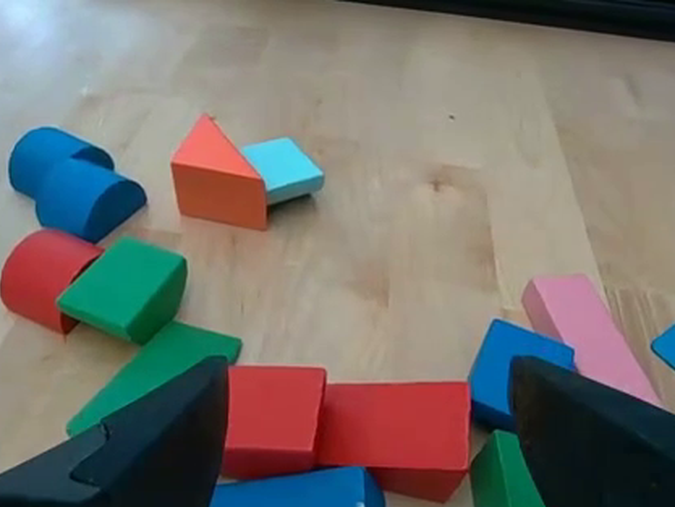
The z-distance from the camera to the small blue block at pixel x=288, y=170 is 23.9cm.
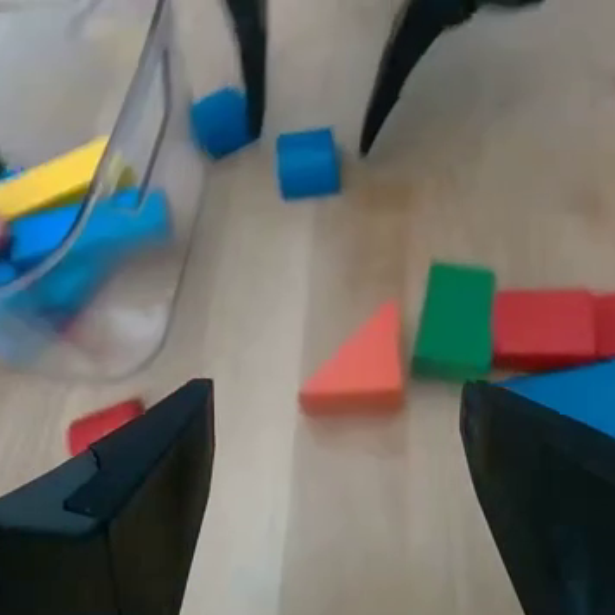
The z-distance from the camera to the red block at pixel x=543, y=317 is 22.4cm.
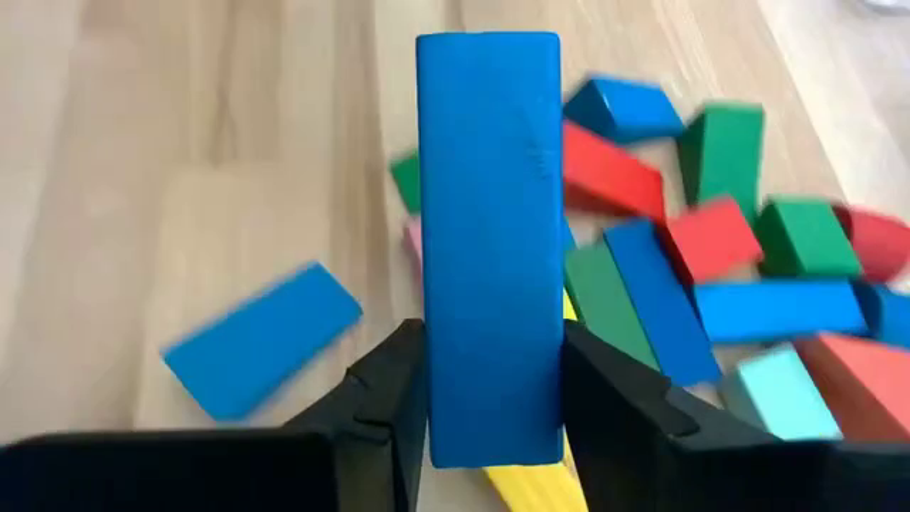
The z-distance from the camera to the green block at pixel x=801, y=235 is 20.0cm.
